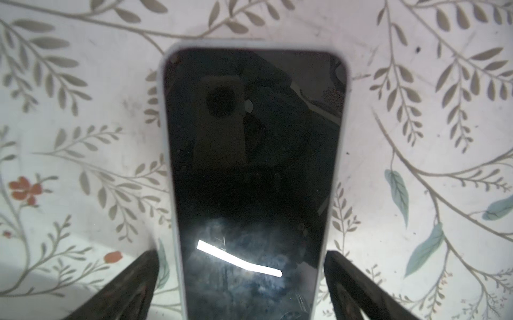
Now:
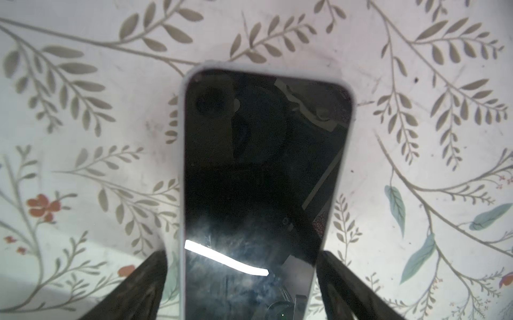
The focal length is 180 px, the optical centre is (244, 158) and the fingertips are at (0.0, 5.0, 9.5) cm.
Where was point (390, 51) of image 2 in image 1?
[387, 17]
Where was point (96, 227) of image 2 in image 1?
[79, 211]
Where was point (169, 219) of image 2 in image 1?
[153, 203]
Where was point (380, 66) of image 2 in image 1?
[376, 35]
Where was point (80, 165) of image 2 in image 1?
[59, 146]
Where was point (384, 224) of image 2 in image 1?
[385, 212]
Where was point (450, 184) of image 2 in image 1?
[460, 168]
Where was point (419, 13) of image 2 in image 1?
out of view
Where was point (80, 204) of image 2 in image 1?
[61, 187]
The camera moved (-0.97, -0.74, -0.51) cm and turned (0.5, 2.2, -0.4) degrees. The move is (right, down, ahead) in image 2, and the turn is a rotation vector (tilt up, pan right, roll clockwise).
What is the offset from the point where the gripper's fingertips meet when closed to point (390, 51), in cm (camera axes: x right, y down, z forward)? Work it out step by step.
Same point in image 1: (387, 17)
Lens distortion: small
With the camera's turn undone = (387, 17) rotated by (-0.5, -2.2, 0.4) degrees = (376, 24)
Parallax in y = 24 - 51 = -27 px
Pixels from centre = 24 - 158 = -134 px
Depth = (focal length · move down - pixels from centre · move ahead) / parallax = (180 · (-0.74) - (-134) · (-0.51)) / (-27) = (-133.2 - 68.34) / (-27) = -201.54 / (-27) = 7.5 cm
Right of the camera ≈ 6.1 cm
Down from the camera ≈ -4.2 cm
From the fingertips = (right, down, depth) - fingertips = (6.1, -4.2, 7.5) - (0.0, 5.0, 9.5) = (6.1, -9.2, -2.0) cm
Between the fingers? no
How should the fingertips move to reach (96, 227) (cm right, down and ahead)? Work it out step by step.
Same point in image 1: (79, 211)
Lens distortion: small
With the camera's turn undone = (79, 211) rotated by (-0.5, -2.2, 0.4) degrees = (65, 214)
Parallax in x = 65 - 96 = -31 px
Pixels from centre = 65 - 244 = -179 px
Depth = (focal length · move right - pixels from centre · move ahead) / parallax = (180 · (-0.97) - (-179) · (-0.51)) / (-31) = (-174.6 - 91.29) / (-31) = -265.89 / (-31) = 8.6 cm
Right of the camera ≈ -7.1 cm
Down from the camera ≈ 3.1 cm
From the fingertips = (right, down, depth) - fingertips = (-7.1, 3.1, 8.6) - (0.0, 5.0, 9.5) = (-7.1, -1.9, -0.9) cm
Between the fingers? no
